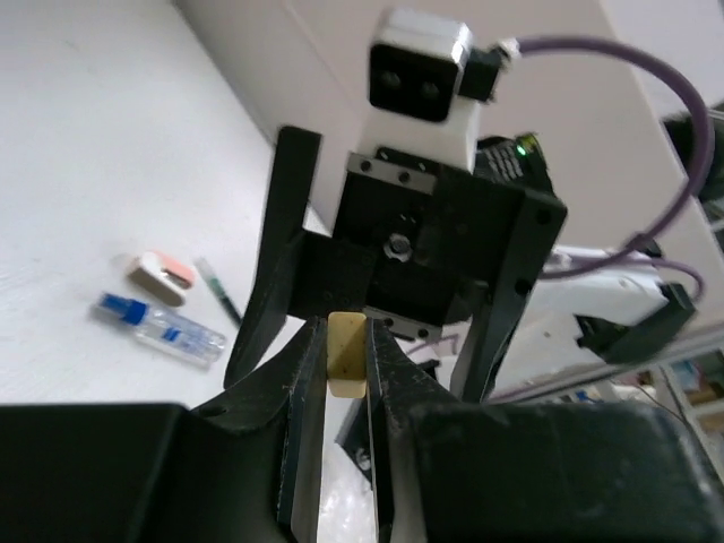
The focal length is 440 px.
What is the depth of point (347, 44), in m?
0.764
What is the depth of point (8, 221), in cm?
37.3
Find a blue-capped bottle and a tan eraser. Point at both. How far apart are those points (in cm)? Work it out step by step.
Blue-capped bottle: at (160, 327), depth ~ 42.1 cm
Tan eraser: at (345, 330), depth ~ 13.8 cm
Difference across the image ~ 19.2 cm
Depth difference = 42.1 - 13.8 = 28.3 cm
Straight-line distance = sqrt(difference across the image**2 + depth difference**2) = sqrt(19.2**2 + 28.3**2) = 34.2 cm
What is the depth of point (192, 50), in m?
0.715
